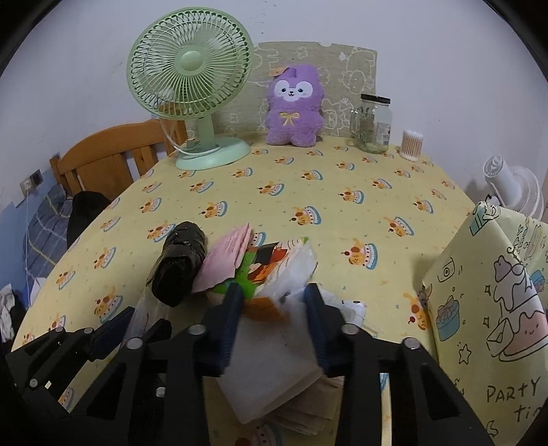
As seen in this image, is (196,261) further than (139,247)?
No

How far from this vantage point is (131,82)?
8.54 inches

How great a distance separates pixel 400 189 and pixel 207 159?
0.359m

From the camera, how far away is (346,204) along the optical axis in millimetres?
263

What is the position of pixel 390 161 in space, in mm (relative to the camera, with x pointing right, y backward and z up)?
(262, -392, 165)

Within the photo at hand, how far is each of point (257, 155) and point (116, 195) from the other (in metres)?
0.715

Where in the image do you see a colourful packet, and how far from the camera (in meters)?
[271,261], 0.135 meters

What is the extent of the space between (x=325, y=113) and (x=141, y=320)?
594 mm

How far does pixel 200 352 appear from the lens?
0.069 meters

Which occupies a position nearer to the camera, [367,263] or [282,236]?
[367,263]

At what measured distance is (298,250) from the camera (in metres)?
0.134

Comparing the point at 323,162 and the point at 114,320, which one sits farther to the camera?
the point at 323,162

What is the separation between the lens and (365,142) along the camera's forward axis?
1.401 ft

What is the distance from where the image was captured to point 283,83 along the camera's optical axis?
15.90 inches

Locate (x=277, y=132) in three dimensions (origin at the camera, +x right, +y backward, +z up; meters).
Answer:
(0.013, -0.446, 0.240)

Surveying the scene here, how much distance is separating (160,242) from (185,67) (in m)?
0.263

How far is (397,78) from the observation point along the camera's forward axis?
376mm

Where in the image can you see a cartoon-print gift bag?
[490,309]

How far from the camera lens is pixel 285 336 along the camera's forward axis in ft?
0.347
